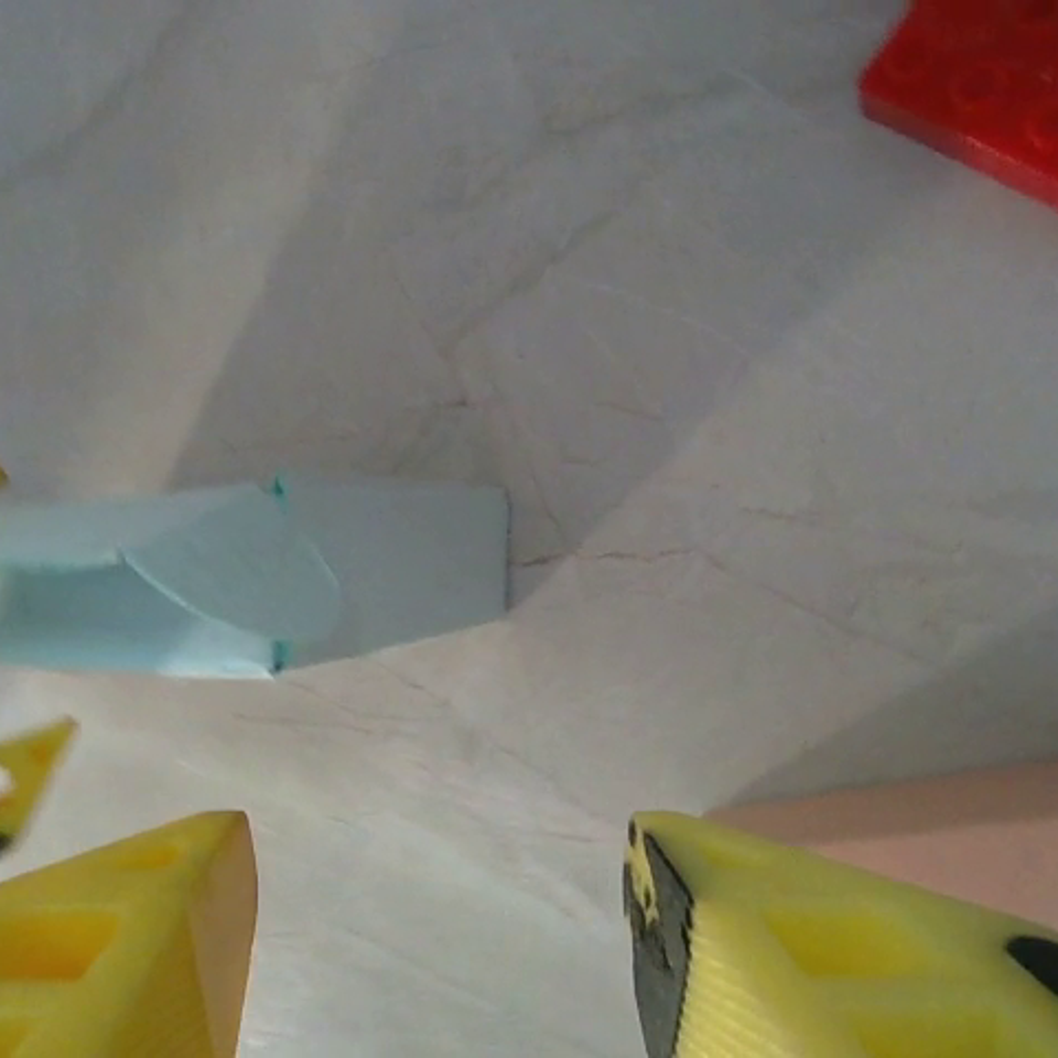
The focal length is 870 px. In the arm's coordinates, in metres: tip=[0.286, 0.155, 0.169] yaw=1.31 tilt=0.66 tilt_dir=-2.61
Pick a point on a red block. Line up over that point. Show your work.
Red block: at (1015, 87)
Going straight down, the gripper lands at: (725, 653)
Gap right in the image ≈ 0.064 m
Gap up in the image ≈ 0.123 m
Image right, in the arm's axes = (cos(yaw), sin(yaw)) = (cos(1.31), sin(1.31)) = (0.258, 0.966)
Image up, in the arm's axes = (-sin(yaw), cos(yaw)) = (-0.966, 0.258)
Move = gap right × image right + gap up × image up = 0.064 × (0.258, 0.966) + 0.123 × (-0.966, 0.258) = (-0.102, 0.094) m
Target = tip + move = (0.286, 0.155) + (-0.102, 0.094) = (0.184, 0.249) m
Length of the move = √((-0.102)² + 0.094²) = 0.139 m
Lined up before the move (within 0.02 m)? 0.139 ≥ 0.02, so no
